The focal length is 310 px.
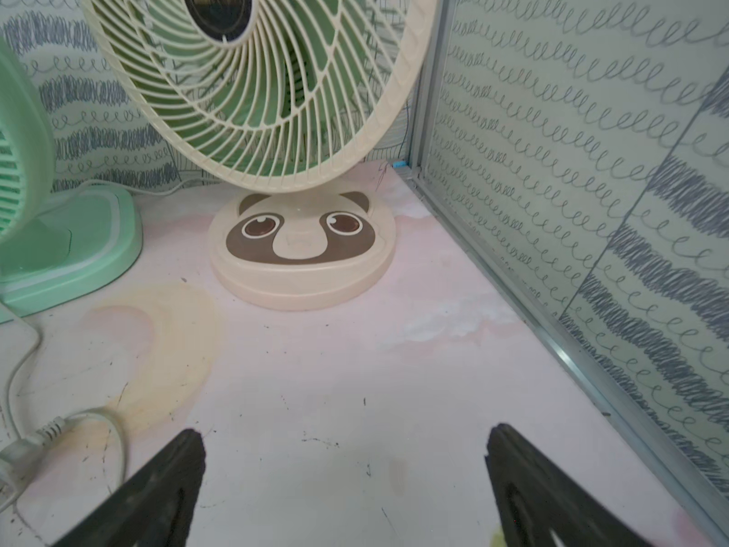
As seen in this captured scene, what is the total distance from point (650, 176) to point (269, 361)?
1.070 feet

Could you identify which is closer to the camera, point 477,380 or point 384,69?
point 384,69

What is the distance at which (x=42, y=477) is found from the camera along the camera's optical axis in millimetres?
186

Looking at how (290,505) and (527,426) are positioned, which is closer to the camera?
(290,505)

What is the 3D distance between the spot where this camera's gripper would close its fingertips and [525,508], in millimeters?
51

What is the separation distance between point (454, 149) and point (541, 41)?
16.0 cm

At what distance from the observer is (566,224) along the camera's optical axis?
31.9 cm

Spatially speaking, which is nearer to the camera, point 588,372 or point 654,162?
point 654,162

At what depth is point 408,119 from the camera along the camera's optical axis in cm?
50.6

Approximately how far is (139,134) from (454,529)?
53.4 cm

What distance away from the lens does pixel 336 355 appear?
0.864 ft

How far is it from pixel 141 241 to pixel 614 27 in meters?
0.486

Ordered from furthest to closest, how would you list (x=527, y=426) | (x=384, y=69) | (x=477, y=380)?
(x=477, y=380)
(x=527, y=426)
(x=384, y=69)

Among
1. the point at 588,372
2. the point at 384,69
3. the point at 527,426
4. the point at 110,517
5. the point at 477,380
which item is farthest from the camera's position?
the point at 588,372

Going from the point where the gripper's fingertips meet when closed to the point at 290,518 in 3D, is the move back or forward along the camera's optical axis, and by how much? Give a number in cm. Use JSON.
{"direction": "forward", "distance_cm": 8.8}

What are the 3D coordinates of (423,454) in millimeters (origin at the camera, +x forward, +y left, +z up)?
(216, -39, -115)

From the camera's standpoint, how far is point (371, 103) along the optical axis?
0.634 ft

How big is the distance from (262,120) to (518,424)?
0.276 meters

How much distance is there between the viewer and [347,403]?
0.771ft

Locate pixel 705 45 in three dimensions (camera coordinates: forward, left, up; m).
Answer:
(0.209, -0.215, 0.135)

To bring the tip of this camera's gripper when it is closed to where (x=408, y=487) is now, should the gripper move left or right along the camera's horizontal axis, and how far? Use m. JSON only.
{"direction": "right", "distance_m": 0.034}

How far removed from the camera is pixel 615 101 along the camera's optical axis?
0.857 ft

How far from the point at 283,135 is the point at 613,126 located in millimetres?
267

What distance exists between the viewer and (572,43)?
0.932 ft

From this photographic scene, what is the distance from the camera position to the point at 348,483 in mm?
200

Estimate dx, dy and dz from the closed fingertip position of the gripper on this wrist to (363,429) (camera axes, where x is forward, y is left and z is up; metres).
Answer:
(0.128, -0.006, -0.055)

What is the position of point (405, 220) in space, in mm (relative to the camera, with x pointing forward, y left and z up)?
(419, -53, 67)
